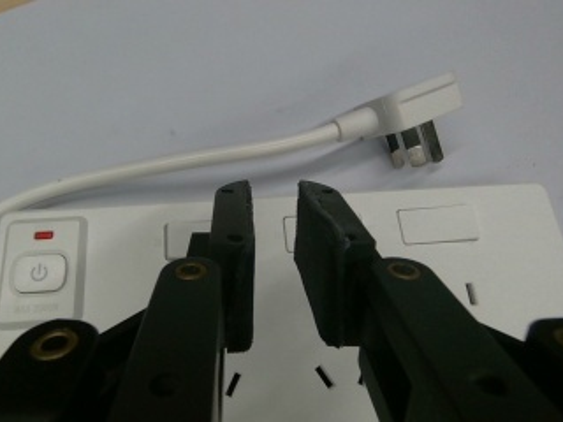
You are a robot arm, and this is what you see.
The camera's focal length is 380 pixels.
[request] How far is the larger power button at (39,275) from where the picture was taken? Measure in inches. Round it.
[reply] 5 in
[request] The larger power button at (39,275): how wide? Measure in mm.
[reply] 12 mm
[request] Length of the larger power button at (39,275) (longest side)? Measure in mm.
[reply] 18 mm
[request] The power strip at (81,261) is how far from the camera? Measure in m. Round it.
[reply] 0.14 m
